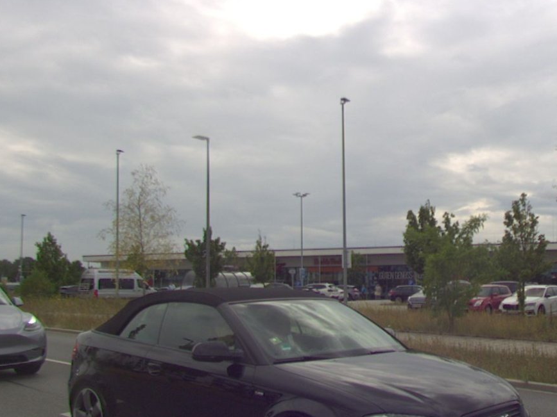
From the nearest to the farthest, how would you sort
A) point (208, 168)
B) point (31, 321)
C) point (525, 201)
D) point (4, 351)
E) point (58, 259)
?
point (4, 351) → point (31, 321) → point (525, 201) → point (208, 168) → point (58, 259)

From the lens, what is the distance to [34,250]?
162 feet

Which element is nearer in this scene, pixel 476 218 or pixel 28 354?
pixel 28 354

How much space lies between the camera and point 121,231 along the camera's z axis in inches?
1272

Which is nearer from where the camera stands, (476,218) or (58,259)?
(476,218)

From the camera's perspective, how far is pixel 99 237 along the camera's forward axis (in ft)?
108

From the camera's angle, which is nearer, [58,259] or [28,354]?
[28,354]

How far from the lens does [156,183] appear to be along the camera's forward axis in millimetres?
34137

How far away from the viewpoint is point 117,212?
109 ft

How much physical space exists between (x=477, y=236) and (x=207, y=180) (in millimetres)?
12295

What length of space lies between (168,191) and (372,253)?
158 ft

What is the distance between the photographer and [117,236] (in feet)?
109

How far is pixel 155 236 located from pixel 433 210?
1413 centimetres

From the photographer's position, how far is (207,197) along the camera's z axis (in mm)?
26558

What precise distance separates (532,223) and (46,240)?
3730cm

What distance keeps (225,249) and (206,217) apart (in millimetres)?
12940

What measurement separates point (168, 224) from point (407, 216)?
12151 mm

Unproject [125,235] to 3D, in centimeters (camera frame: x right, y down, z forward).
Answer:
(-719, 134, 3222)

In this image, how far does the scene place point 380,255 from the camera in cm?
7737

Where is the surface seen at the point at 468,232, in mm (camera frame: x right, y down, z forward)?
(5522, 652, 18044)

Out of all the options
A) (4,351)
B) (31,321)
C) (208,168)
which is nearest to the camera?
(4,351)

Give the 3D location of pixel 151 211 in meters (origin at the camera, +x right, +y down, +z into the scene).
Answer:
(-6.16, 0.22, 33.38)

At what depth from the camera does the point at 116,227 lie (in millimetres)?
32415
